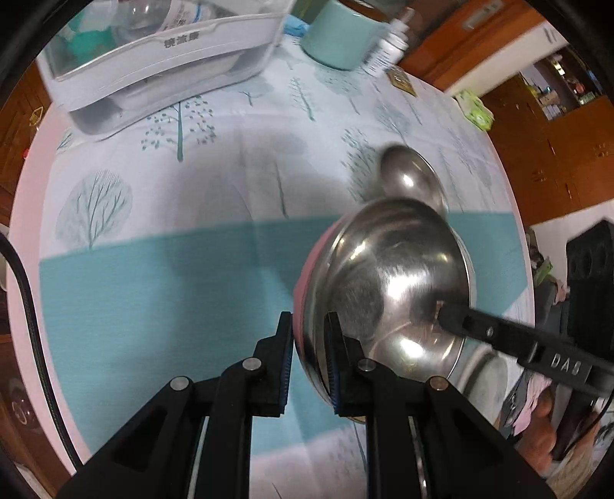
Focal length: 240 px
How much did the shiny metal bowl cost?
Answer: The photo can't show what the bowl cost, so I can't tell.
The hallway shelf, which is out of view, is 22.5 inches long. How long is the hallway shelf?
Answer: 22.5 inches
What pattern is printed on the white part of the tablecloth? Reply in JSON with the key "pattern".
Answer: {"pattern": "trees"}
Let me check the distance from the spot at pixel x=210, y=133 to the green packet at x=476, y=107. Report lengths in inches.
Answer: 29 inches.
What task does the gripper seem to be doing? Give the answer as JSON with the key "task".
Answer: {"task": "handling a metal bowl over a table"}
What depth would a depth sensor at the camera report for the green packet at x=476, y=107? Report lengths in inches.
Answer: 18 inches.
